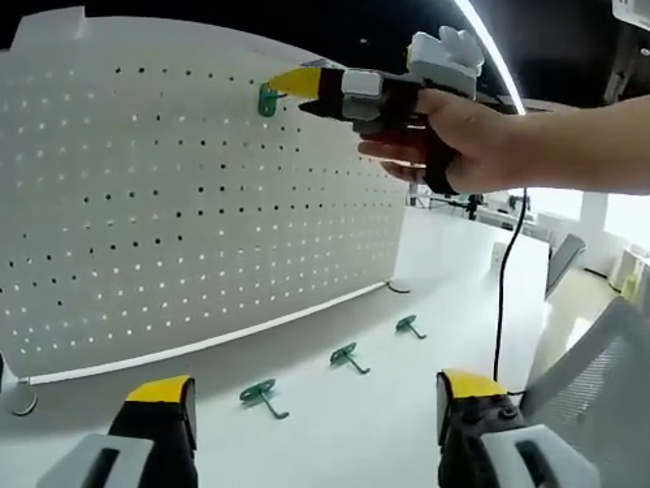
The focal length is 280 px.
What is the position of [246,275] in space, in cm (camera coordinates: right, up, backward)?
(-10.2, -4.0, -34.6)

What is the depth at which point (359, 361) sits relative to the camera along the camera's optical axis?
0.340 meters

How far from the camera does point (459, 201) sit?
2063mm

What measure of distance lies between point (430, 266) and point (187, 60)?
0.741 meters

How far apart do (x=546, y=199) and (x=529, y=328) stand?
509.5 centimetres

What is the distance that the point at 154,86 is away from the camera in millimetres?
202

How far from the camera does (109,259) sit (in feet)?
0.720

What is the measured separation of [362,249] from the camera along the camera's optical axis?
1.652ft

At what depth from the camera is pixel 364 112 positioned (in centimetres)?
22.6

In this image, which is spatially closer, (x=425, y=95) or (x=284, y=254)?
(x=425, y=95)

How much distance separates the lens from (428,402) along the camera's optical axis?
0.876 feet

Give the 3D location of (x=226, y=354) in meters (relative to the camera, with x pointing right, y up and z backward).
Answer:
(-0.126, -0.143, -0.320)

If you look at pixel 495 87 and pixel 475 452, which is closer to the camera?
pixel 475 452

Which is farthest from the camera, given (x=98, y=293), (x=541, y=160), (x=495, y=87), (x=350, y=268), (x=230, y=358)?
(x=495, y=87)

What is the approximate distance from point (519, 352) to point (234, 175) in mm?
511

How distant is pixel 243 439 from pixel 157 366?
0.149m

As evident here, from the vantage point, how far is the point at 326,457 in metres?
0.195

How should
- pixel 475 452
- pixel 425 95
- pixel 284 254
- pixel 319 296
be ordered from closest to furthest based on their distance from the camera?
pixel 475 452 < pixel 425 95 < pixel 284 254 < pixel 319 296

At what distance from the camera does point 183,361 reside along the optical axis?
0.290m

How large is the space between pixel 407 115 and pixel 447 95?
41 millimetres

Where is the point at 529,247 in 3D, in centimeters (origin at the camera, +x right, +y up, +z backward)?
(110.8, -1.4, -118.6)

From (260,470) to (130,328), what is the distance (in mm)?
211

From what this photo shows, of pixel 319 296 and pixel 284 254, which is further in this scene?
pixel 319 296
